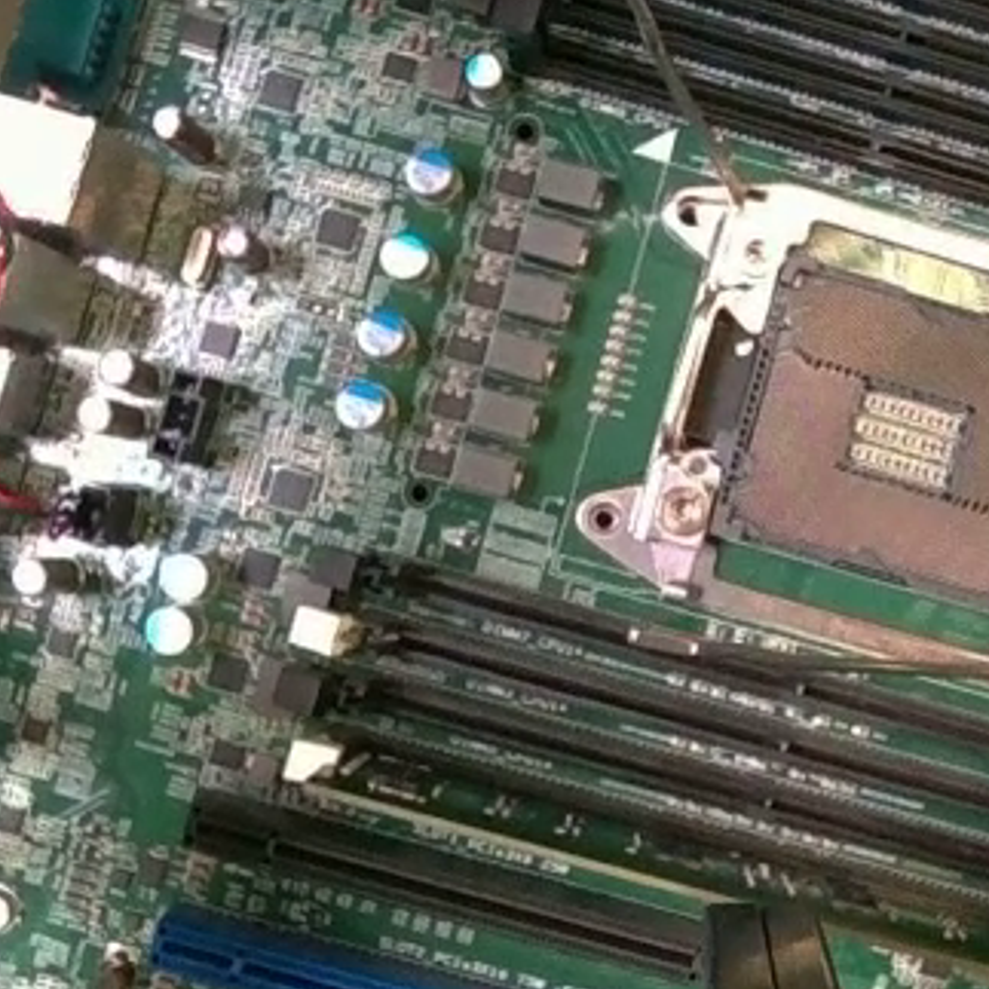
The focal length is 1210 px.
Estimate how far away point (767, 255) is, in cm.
21.1
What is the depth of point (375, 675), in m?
0.21
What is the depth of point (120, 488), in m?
0.21
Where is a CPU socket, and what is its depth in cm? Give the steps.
Position in the image: (904, 427)
Edge pixels: (849, 646), (961, 233)
Size in pixels = √((961 - 849)² + (646 - 233)²) = 428 px
Real size ≈ 7.7 cm
Distance = focal length × real size / size in pixels = 1210 × 7.7 / 428 = 21.8 cm
